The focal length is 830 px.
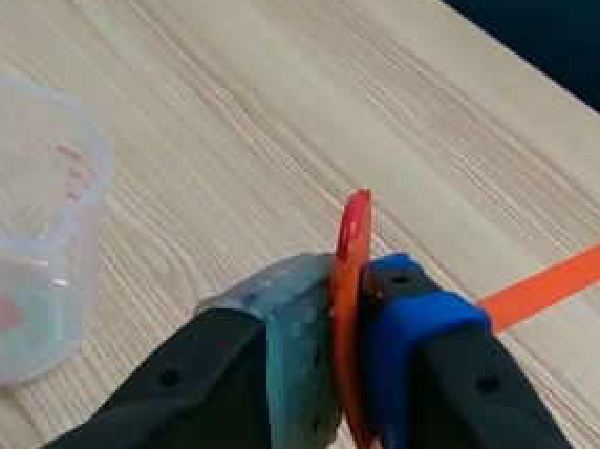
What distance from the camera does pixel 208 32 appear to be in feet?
1.83

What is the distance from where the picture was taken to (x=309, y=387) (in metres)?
0.12

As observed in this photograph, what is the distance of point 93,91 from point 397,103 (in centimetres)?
17.8

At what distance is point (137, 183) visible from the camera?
0.43m

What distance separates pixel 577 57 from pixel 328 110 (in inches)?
8.20

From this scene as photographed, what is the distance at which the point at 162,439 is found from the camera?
0.264 ft

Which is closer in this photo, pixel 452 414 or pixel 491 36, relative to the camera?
pixel 452 414

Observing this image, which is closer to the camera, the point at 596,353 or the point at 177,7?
the point at 596,353

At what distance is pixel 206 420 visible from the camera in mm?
88

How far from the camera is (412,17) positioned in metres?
0.61

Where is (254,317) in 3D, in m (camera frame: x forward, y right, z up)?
(0.103, -0.005, -0.012)

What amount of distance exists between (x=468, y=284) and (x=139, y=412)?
1.084 ft

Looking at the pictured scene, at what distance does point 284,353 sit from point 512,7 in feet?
1.85

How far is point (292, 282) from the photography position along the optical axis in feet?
0.38

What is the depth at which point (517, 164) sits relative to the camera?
0.48 m

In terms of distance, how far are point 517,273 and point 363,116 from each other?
0.487ft

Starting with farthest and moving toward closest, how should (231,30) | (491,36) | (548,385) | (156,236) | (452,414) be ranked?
1. (491,36)
2. (231,30)
3. (156,236)
4. (548,385)
5. (452,414)

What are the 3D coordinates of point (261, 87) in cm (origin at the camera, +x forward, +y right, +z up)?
(51.5, -2.2, 8.3)

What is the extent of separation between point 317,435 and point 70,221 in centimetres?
19.1

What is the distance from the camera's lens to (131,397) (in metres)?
0.09

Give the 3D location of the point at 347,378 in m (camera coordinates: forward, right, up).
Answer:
(0.119, 0.007, -0.022)

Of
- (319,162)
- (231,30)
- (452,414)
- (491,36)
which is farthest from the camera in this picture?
(491,36)
